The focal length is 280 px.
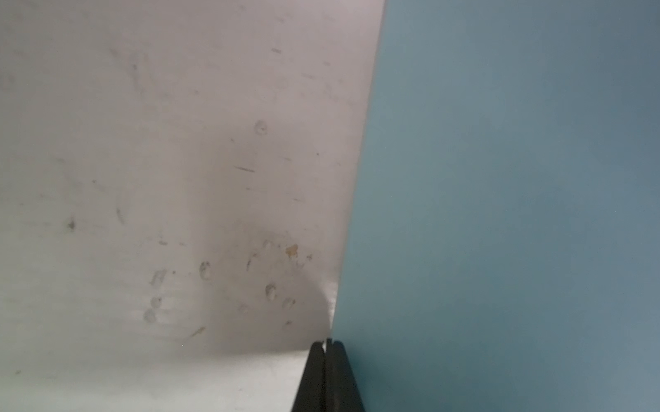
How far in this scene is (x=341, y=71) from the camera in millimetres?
83

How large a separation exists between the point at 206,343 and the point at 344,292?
1.92 inches

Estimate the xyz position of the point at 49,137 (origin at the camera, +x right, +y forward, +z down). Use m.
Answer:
(-0.073, 0.071, -0.017)

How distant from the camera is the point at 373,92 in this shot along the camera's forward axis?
0.279ft

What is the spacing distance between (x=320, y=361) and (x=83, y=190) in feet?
0.265

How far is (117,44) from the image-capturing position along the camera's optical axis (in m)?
0.070

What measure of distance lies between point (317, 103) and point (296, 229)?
38mm

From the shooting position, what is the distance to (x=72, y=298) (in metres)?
0.081

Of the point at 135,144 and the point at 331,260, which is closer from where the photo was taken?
the point at 135,144

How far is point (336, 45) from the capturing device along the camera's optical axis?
0.264 feet

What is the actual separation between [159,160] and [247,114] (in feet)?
0.090

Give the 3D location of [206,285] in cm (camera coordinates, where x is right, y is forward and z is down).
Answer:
(-3.9, 8.9, 2.4)

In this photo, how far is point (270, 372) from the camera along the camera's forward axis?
10.2cm

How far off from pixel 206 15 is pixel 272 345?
98 millimetres

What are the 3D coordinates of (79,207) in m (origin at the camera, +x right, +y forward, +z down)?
(-0.069, 0.076, 0.000)

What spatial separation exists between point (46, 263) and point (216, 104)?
0.063 meters

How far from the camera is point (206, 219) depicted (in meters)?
0.085

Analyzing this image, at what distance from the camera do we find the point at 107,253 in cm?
8.0

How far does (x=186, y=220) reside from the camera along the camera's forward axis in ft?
0.273
